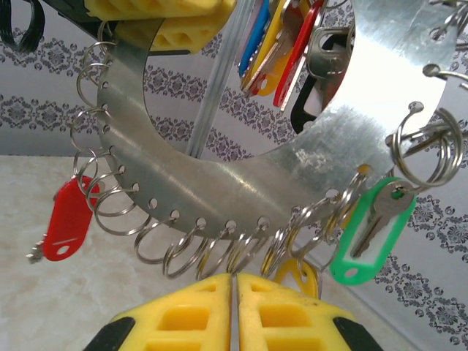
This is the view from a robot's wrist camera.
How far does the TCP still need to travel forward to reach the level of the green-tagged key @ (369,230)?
1.1 centimeters

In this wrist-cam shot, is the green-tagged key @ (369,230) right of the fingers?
yes

